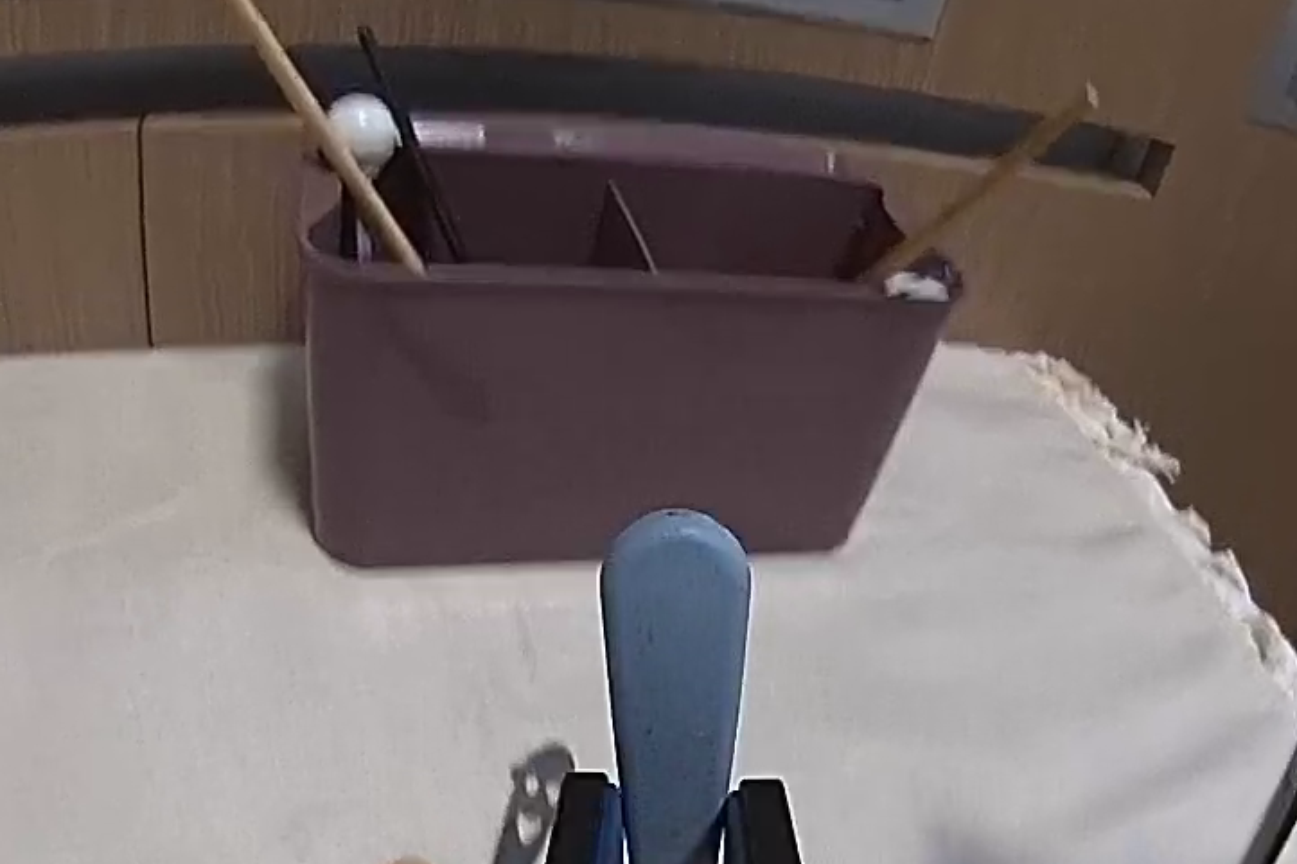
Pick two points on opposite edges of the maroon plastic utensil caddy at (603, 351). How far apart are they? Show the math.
True span ≈ 17.7 cm
Edges: (305, 363), (939, 338)
Span in pixels = √((939 - 305)² + (363 - 338)²) = 634 px
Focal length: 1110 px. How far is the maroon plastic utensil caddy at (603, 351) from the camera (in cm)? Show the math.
Distance = focal length × true span / span in pixels = 1110 × 17.7 / 634 = 31.0 cm
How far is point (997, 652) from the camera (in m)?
0.346
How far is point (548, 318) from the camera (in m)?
0.272
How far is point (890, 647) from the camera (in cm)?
34.0
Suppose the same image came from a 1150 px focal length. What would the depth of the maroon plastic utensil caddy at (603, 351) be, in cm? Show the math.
Distance = focal length × true span / span in pixels = 1150 × 17.7 / 634 = 32.1 cm
